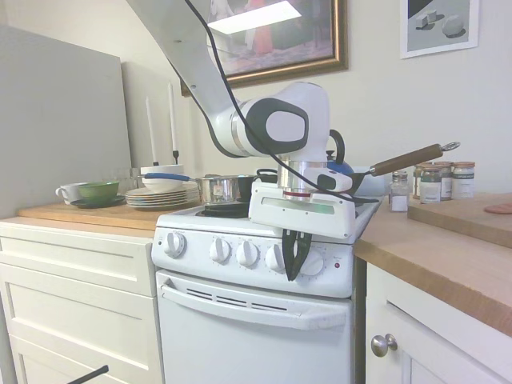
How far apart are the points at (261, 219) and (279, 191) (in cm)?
6.8
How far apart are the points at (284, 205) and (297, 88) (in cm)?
20.2
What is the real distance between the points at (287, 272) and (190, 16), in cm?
43.9
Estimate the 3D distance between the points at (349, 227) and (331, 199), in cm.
5.3
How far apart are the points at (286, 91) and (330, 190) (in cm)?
17.3
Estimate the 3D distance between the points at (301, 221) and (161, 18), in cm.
37.1
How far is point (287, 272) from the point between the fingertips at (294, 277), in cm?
1.7
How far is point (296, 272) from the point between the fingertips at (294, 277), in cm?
2.0
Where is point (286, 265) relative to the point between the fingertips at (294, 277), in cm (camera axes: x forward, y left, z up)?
-0.6, 1.4, 2.4
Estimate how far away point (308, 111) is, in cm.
51.1
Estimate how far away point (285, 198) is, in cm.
57.3
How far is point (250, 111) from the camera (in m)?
0.465
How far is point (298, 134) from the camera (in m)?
0.486
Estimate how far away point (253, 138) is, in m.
0.468
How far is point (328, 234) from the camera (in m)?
0.532
